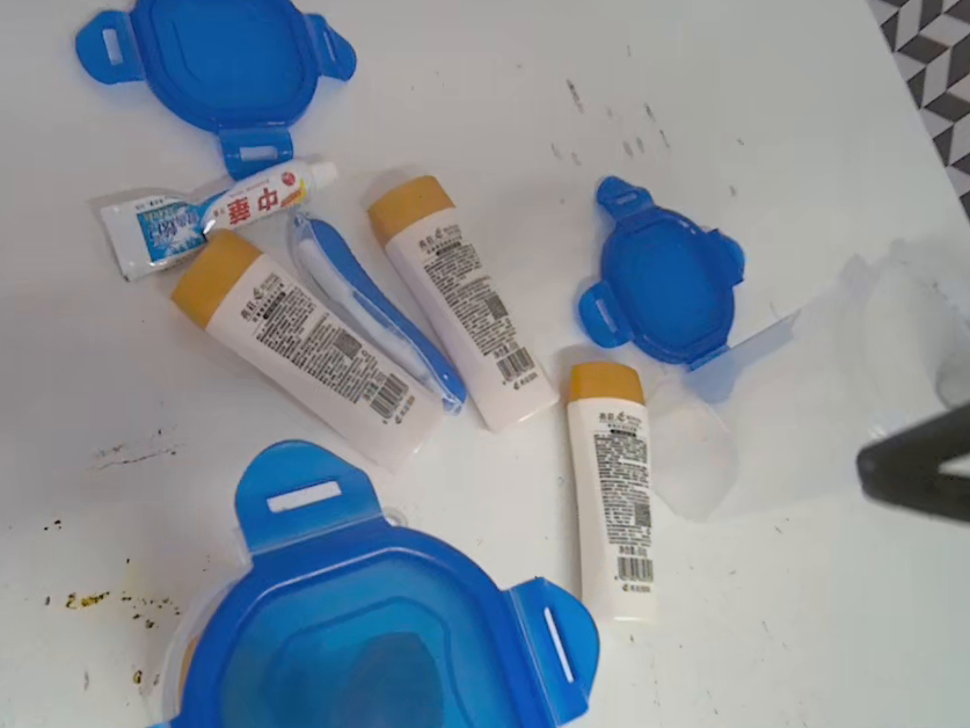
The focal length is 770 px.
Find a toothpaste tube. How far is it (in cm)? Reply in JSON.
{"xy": [153, 220], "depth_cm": 33.1}
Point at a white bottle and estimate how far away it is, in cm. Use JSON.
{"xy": [423, 240], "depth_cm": 36.7}
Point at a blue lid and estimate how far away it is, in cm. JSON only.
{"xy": [231, 56], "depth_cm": 36.9}
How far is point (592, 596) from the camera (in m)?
0.360
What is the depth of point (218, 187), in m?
0.359
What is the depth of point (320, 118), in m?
0.390
